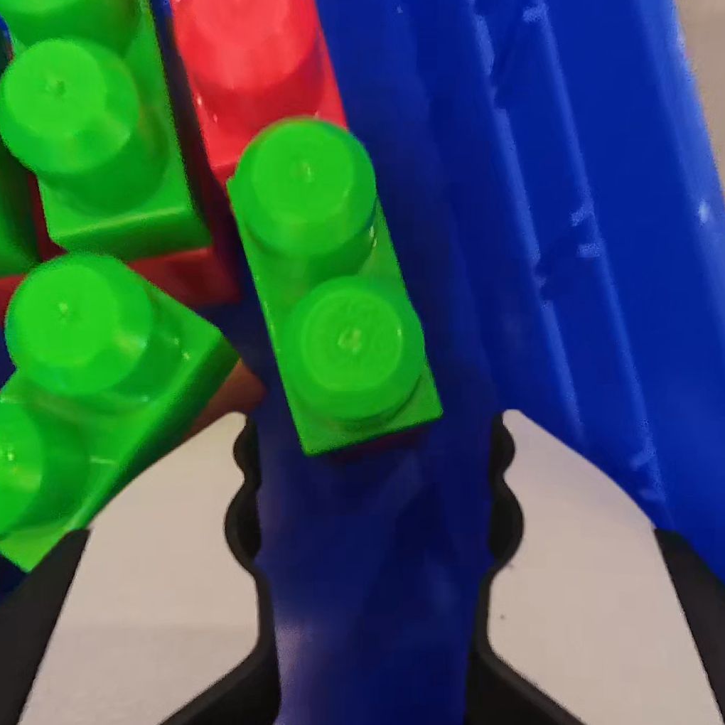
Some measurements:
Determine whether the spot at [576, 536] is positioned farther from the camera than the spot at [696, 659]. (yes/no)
Yes
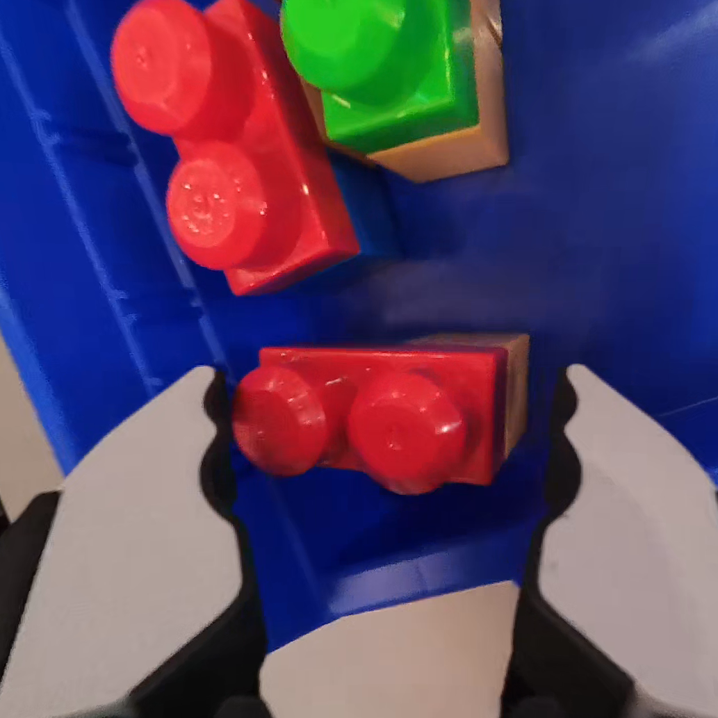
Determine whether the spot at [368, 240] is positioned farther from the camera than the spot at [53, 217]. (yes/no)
Yes
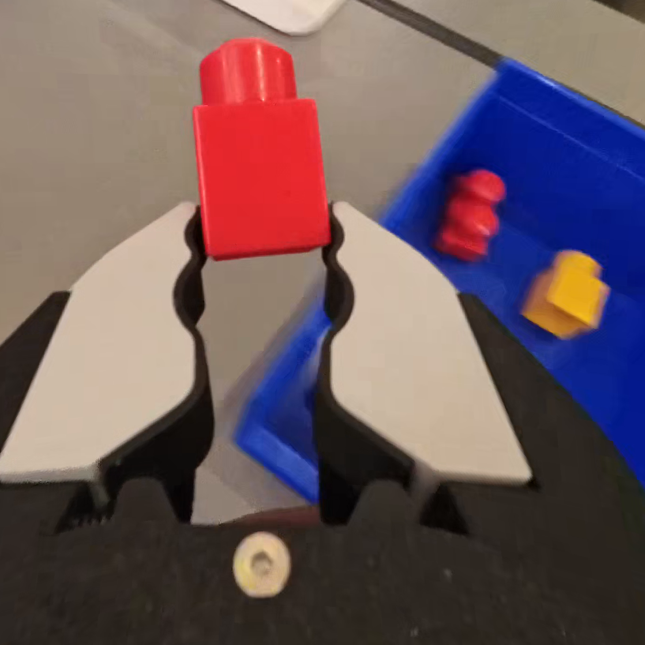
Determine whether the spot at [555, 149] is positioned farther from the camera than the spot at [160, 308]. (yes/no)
Yes
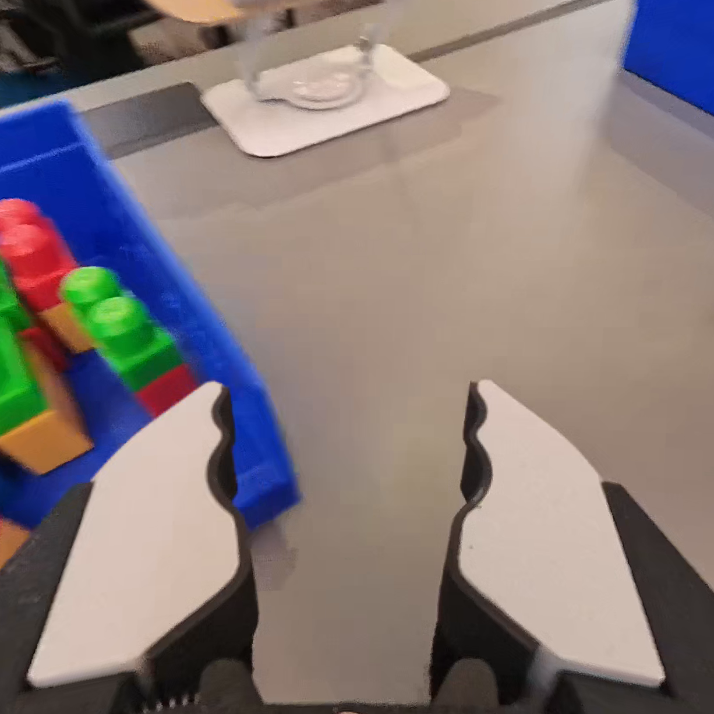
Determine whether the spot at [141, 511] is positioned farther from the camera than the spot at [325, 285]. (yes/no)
No
